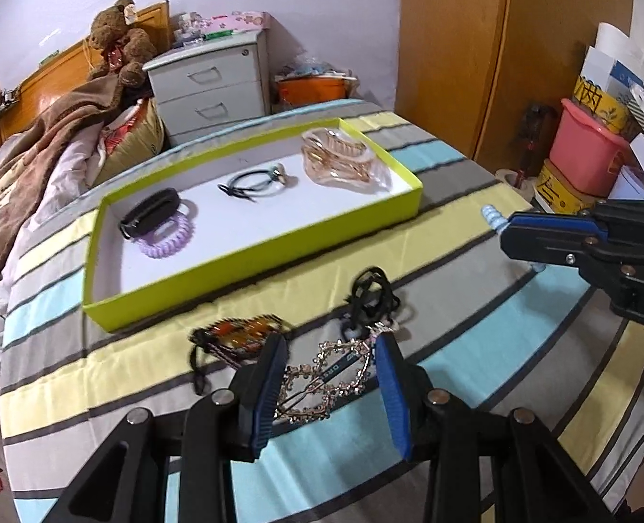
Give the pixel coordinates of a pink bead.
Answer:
(382, 329)

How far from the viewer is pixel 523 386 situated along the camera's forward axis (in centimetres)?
14.4

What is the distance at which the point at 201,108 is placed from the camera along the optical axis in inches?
34.18

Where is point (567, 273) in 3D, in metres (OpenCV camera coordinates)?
(0.222, 0.010, 0.197)

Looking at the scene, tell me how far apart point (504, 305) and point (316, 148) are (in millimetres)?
214

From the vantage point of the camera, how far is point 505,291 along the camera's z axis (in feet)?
0.627

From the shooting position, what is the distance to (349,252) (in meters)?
0.220

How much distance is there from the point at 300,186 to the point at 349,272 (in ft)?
0.357

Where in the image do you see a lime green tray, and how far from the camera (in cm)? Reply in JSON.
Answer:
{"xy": [256, 251], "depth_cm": 18.9}

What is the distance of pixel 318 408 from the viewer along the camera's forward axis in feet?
0.358

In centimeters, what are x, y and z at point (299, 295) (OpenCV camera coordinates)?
(-1.6, 2.3, 19.8)

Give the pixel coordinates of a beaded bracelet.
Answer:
[237,335]

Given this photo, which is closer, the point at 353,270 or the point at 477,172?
the point at 353,270

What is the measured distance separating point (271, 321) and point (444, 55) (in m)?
0.974

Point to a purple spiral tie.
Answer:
(166, 236)

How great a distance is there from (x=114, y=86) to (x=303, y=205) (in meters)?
1.100

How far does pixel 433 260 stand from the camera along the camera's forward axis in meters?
0.213

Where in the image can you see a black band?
(149, 213)

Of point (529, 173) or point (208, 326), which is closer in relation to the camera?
point (208, 326)

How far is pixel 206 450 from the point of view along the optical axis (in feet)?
0.181

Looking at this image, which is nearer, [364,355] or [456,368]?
[364,355]

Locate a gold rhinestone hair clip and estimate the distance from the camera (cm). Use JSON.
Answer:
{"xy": [328, 377], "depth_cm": 11.3}

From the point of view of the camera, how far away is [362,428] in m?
0.141
